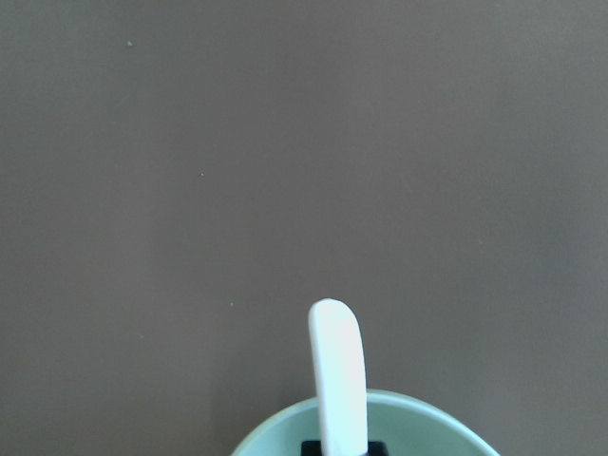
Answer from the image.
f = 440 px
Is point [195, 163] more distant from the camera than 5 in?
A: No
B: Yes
B

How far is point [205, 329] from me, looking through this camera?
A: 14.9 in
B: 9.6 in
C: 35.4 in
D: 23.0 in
B

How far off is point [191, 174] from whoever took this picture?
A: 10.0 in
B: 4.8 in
A

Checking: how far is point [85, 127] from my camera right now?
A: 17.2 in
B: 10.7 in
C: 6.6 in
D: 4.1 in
B

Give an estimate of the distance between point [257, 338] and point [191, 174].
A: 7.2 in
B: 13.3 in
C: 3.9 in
C

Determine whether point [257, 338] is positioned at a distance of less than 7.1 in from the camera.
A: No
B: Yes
A

